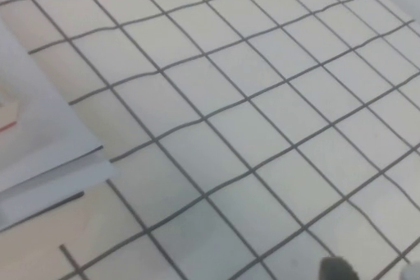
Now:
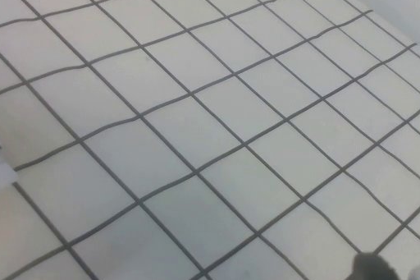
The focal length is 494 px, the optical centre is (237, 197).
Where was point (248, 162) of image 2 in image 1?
[297, 163]
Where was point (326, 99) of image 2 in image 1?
[369, 106]
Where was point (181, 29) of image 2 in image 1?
[239, 38]
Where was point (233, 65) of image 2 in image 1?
[285, 72]
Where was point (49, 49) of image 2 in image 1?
[127, 57]
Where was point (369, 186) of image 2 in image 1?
[405, 189]
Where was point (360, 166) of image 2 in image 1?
[398, 169]
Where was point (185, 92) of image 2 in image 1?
[243, 97]
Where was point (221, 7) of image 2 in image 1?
[275, 17]
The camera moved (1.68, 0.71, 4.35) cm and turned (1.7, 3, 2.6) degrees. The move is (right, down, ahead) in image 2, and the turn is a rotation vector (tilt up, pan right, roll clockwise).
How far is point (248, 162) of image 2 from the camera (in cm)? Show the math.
In image 1: (297, 163)
Lens distortion: small
Corrected for the turn = (297, 163) rotated by (-1.7, -3, -2.6) degrees = (270, 176)
Disparity in x = 270 - 248 = 22 px
Pixels from centre = 270 - 237 = 33 px
Depth = (focal length · move right - pixels from centre · move ahead) / disparity = (494 · 1.68 - 33 · 4.35) / 22 = (829.92 - 143.55) / 22 = 686.37 / 22 = 31.2 cm
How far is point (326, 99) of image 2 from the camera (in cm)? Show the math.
In image 1: (369, 106)
Lens distortion: small
Corrected for the turn = (369, 106) rotated by (-1.7, -3, -2.6) degrees = (337, 117)
Disparity in y = 117 - 99 = 18 px
Pixels from centre = 117 - 197 = -80 px
Depth = (focal length · move down - pixels from centre · move ahead) / disparity = (494 · 0.71 - (-80) · 4.35) / 18 = (350.74 - (-348)) / 18 = 698.74 / 18 = 38.8 cm
